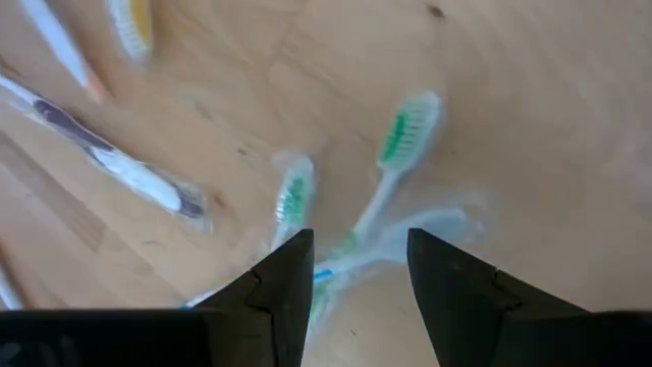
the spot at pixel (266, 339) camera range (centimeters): 5.4
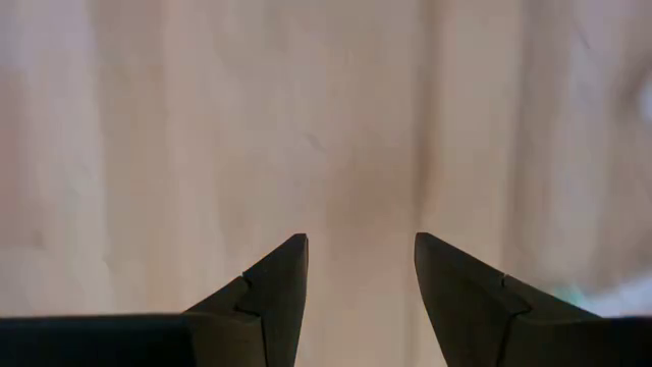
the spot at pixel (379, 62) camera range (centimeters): 16.5
